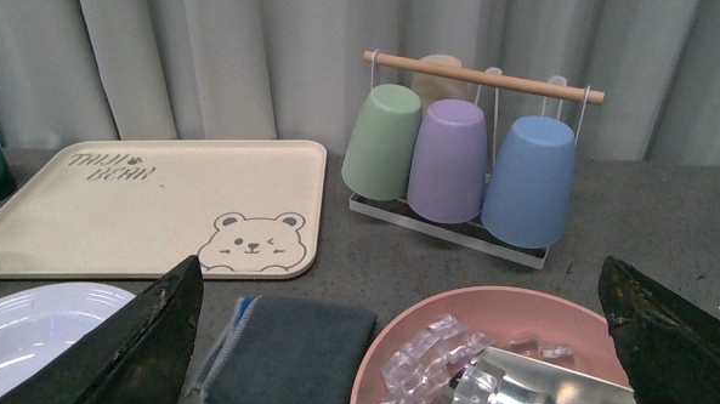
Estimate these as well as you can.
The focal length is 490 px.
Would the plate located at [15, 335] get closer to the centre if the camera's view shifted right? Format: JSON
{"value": "no"}

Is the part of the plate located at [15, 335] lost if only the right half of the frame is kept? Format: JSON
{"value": "yes"}

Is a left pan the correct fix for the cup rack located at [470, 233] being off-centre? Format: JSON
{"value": "no"}

